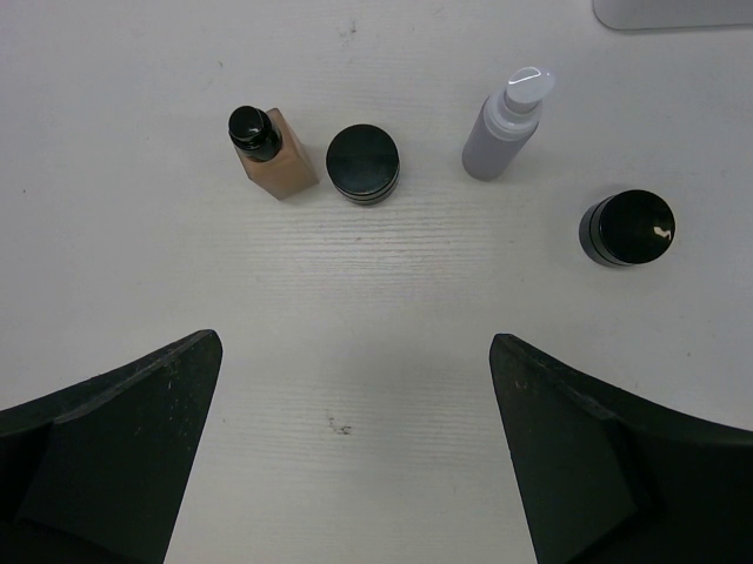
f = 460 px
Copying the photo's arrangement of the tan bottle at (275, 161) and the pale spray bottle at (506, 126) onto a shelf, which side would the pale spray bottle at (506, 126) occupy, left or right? right
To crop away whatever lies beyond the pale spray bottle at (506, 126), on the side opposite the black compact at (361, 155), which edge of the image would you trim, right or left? right
